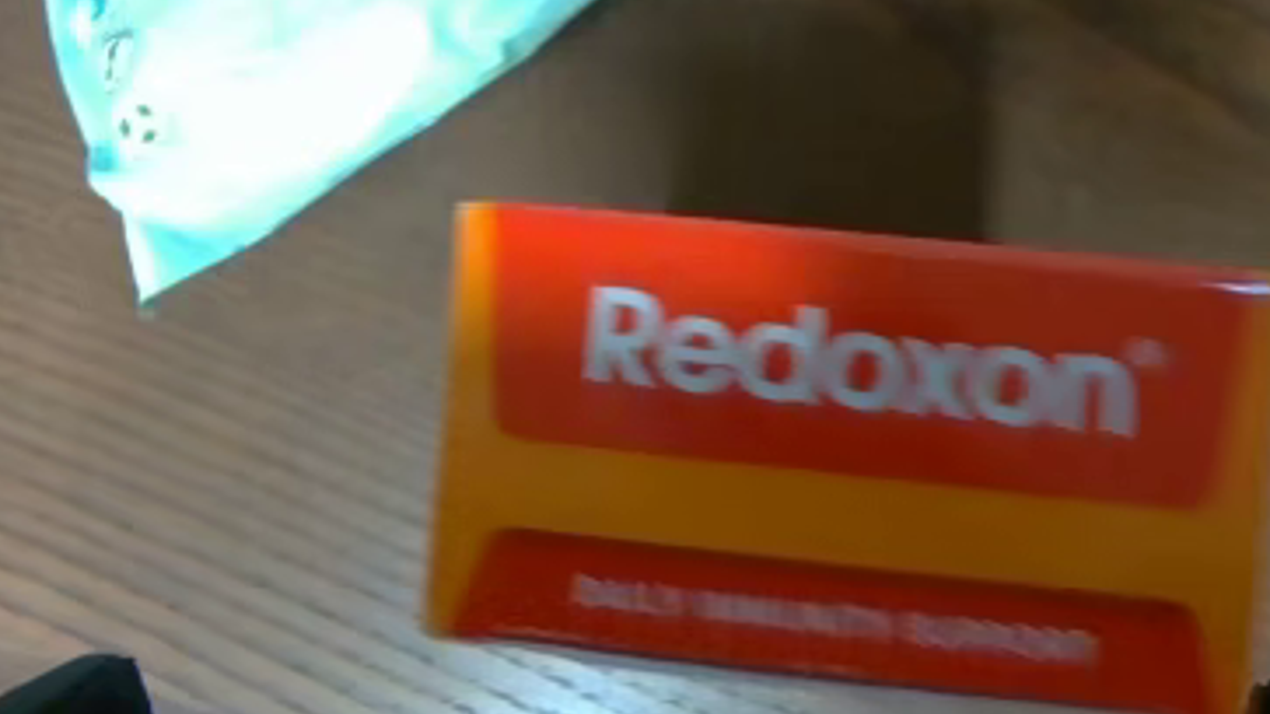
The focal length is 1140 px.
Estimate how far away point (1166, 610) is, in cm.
9.0
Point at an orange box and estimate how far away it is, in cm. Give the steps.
Location: (844, 456)
Edges: (446, 419), (1264, 502)
Apparent size = sqrt((1264 - 446)^2 + (502 - 419)^2) = 822 px
Actual size: about 6.7 cm
Depth = focal length * actual size / apparent size = 1140 * 6.7 / 822 = 9.3 cm
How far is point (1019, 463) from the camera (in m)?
0.091
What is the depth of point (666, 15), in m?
0.240
